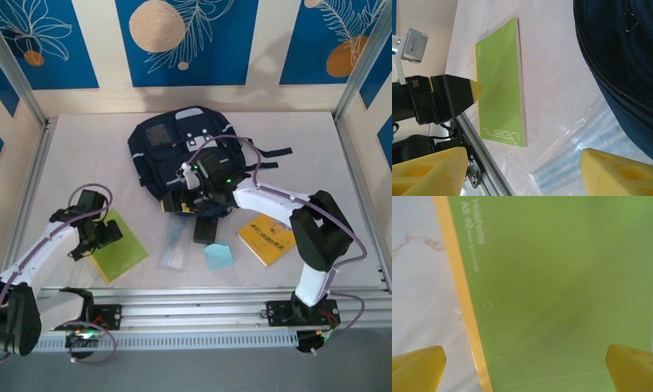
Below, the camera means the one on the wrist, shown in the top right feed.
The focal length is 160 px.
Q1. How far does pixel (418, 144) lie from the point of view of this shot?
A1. 33.6 cm

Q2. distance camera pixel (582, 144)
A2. 18.6 cm

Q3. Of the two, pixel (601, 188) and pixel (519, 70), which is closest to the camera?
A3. Pixel (601, 188)

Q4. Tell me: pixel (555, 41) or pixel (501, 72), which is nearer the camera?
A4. Pixel (555, 41)

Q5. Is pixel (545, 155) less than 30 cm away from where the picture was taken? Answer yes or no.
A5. Yes

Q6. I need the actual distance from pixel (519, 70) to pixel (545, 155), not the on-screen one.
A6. 13.7 cm

